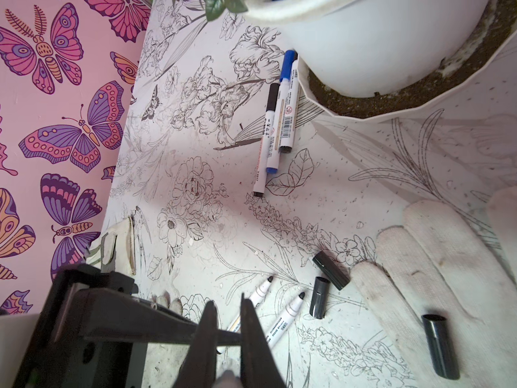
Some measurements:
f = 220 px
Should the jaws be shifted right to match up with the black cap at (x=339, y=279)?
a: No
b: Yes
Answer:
b
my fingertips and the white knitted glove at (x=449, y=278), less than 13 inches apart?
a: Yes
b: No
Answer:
a
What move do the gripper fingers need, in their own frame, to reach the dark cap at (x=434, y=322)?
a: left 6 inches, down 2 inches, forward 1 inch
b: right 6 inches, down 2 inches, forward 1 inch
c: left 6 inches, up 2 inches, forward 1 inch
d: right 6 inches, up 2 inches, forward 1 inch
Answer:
b
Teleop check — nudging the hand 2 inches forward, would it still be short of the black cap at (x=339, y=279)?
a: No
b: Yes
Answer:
b
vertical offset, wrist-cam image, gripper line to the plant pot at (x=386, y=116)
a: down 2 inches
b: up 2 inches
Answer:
b
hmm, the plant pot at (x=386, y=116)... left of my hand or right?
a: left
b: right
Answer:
b
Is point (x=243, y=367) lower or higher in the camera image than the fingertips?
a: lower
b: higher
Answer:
a
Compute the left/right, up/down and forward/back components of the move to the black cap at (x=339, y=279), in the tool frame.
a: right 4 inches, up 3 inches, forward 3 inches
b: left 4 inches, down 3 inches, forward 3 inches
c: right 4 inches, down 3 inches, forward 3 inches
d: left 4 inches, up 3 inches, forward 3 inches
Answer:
c
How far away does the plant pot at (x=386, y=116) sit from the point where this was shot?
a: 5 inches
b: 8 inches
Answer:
b
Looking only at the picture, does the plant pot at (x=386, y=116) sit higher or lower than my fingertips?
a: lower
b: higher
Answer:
b
